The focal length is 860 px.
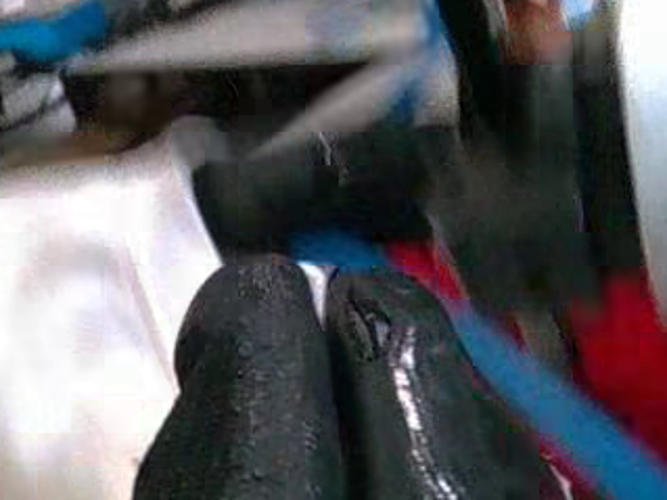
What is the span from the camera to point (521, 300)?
0.176 m

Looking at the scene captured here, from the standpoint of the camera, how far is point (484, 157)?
16.9 centimetres

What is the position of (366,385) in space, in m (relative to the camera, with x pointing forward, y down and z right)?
(0.071, 0.011, 0.003)

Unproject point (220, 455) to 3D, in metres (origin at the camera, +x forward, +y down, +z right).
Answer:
(0.062, 0.015, -0.008)

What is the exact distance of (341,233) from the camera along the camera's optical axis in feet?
0.670

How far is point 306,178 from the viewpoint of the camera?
0.204 m

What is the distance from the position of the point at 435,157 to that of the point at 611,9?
43mm

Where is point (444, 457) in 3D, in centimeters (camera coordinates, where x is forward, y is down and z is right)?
(6.3, 1.5, 0.8)

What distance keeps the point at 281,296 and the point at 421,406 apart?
0.019 meters

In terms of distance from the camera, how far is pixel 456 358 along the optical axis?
0.243 feet

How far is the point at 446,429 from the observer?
65 mm

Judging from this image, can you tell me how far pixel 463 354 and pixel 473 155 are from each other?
0.327ft

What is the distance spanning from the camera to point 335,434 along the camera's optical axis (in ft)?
0.224

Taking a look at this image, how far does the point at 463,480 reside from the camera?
62 mm

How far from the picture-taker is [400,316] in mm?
77

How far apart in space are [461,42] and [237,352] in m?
0.108

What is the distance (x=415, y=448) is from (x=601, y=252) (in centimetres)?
10.7
